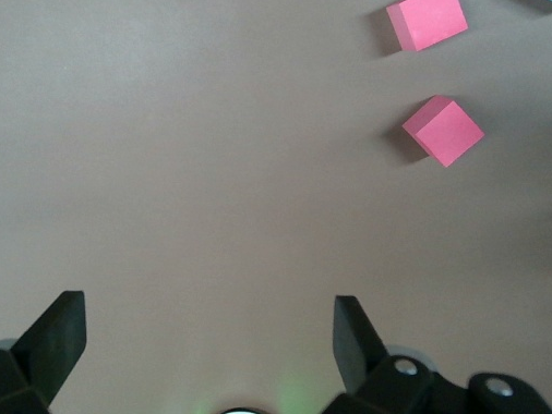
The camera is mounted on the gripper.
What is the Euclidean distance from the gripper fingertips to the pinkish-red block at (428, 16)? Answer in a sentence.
Right now, the pinkish-red block at (428, 16) is 448 mm from the gripper tips.
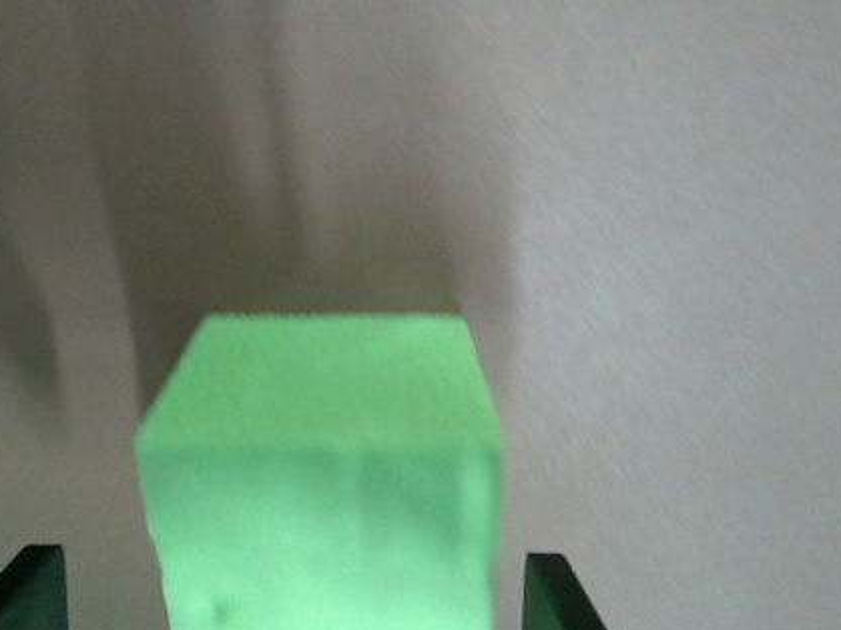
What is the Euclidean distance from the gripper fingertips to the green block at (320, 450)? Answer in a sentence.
Right now, the green block is 53 mm from the gripper tips.
